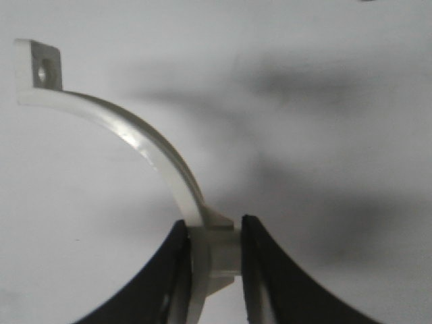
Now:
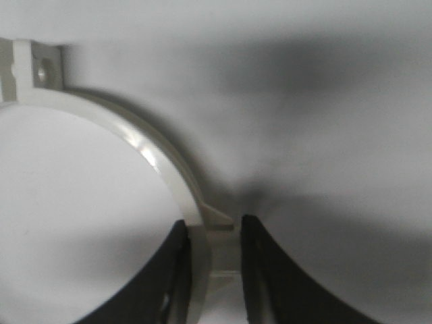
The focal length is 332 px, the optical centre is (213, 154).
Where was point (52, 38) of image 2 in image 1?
out of view
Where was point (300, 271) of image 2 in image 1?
on the gripper
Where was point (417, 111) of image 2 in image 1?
[193, 128]
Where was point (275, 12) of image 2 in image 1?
[98, 67]
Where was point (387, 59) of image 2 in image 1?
[170, 96]
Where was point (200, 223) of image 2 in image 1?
on the gripper
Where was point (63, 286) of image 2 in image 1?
out of view
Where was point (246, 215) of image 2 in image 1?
on the gripper
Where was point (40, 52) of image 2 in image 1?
moved
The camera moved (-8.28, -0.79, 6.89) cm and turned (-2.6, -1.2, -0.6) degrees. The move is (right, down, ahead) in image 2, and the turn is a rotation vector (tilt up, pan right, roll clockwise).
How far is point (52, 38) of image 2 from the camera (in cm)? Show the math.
In image 1: out of view, so can't triangulate
Depth by eye ≈ 12.4 cm
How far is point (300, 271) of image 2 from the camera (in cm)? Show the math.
In image 1: it moves with the camera, so can't triangulate
Depth by eye ≈ 8.0 cm
